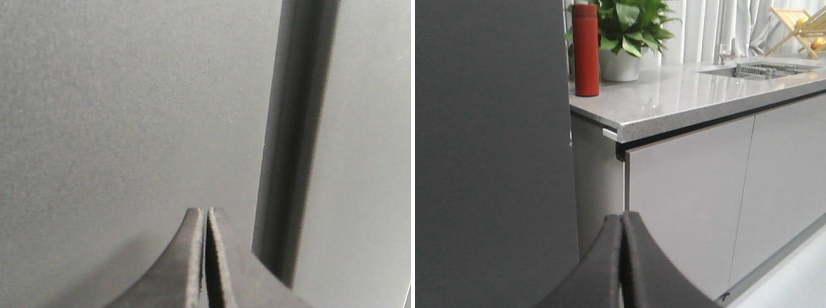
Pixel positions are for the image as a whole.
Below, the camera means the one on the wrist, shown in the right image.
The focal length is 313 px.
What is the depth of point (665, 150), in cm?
73.5
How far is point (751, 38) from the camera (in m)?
2.024
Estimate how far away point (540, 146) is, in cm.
46.5
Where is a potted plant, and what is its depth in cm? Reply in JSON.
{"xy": [624, 36], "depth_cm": 97.7}
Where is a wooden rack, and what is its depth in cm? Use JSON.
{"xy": [802, 29], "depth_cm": 184.3}
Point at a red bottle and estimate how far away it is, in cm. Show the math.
Location: (585, 49)
Edge pixels: (574, 50), (598, 49)
Span in pixels = √((598 − 574)² + (50 − 49)²) = 24 px
Real span ≈ 6.3 cm
Depth = focal length × real span / span in pixels = 313 × 6.3 / 24 = 82.2 cm
